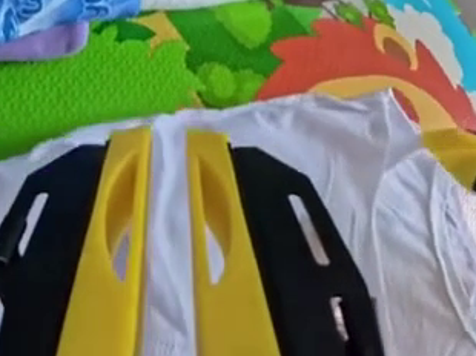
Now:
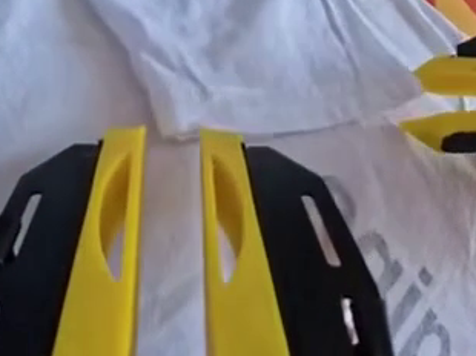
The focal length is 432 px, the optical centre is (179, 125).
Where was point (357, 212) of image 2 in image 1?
out of view
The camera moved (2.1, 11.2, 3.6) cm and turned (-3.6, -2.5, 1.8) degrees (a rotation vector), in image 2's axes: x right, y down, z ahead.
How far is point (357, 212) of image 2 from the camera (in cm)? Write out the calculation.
In image 1: out of view, so can't triangulate
Depth: about 30.1 cm
